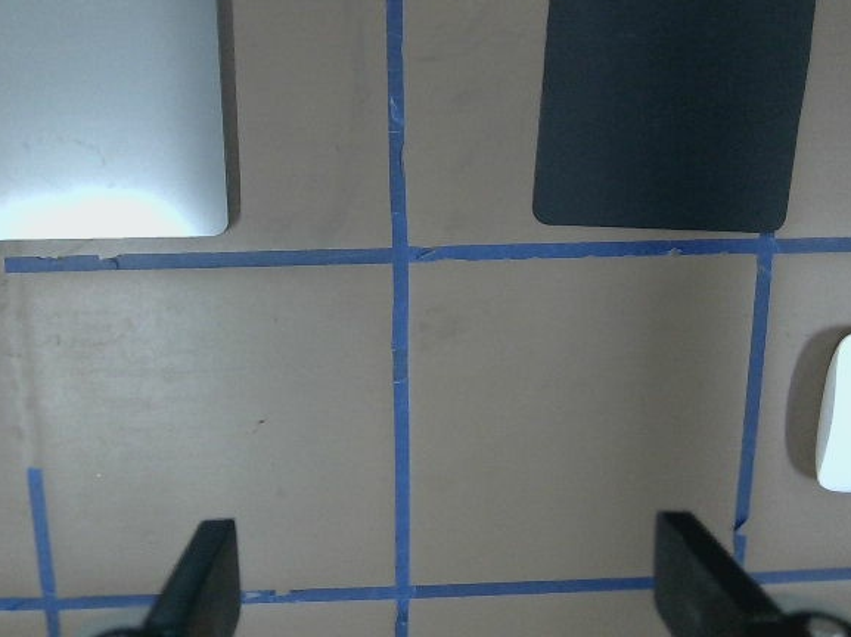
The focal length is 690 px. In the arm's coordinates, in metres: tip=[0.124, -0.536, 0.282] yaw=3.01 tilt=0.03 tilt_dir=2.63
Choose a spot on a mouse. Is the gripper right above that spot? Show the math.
Mouse: at (838, 429)
Going straight down, the gripper lands at: (399, 318)
Error right in the image ~ 0.298 m
Error up in the image ~ -0.084 m
Image right, in the arm's axes = (cos(yaw), sin(yaw)) = (cos(3.01), sin(3.01)) = (-0.991, 0.131)
Image up, in the arm's axes = (-sin(yaw), cos(yaw)) = (-0.131, -0.991)
Move = error right * image right + error up * image up = 0.298 * (-0.991, 0.131) + (-0.084) * (-0.131, -0.991) = (-0.284, 0.122) m
New position = tip + move = (0.124, -0.536) + (-0.284, 0.122) = (-0.160, -0.414) m
Length of the move = sqrt((-0.284)**2 + 0.122**2) = 0.309 m
Lined up (within 0.02 m)? 0.309 >= 0.02, so no
